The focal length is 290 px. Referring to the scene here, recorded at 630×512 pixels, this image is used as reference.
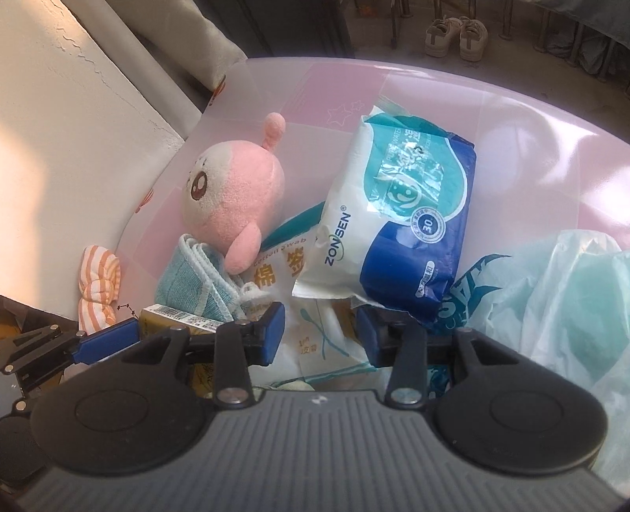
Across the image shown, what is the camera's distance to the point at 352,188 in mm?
151

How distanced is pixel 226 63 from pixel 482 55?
927 millimetres

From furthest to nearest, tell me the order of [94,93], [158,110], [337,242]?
[158,110] > [94,93] > [337,242]

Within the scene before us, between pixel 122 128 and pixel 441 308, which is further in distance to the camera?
pixel 122 128

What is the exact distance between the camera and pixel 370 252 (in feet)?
0.471

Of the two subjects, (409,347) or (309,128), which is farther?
(309,128)

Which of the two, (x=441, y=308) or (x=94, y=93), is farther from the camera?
(x=94, y=93)

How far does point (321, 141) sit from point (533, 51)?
1.138m

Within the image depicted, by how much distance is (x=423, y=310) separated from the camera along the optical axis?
0.472 ft

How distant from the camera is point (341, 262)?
144 millimetres

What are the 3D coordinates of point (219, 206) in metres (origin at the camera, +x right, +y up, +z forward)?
(-0.063, 0.022, 0.179)

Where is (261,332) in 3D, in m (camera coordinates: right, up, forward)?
(-0.019, -0.031, 0.094)

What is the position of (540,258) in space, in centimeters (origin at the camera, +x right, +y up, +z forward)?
(12.0, -0.9, 12.6)

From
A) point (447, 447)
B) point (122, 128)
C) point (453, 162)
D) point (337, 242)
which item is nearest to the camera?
point (447, 447)

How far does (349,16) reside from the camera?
90.6cm

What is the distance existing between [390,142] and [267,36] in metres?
0.424

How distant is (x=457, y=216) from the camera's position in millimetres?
156

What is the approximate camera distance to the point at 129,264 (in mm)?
281

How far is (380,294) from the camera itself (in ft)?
0.478

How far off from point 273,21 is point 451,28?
0.720m

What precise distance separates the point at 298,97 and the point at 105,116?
0.214 m

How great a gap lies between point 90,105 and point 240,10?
294 millimetres

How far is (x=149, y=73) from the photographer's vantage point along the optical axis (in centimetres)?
25.0
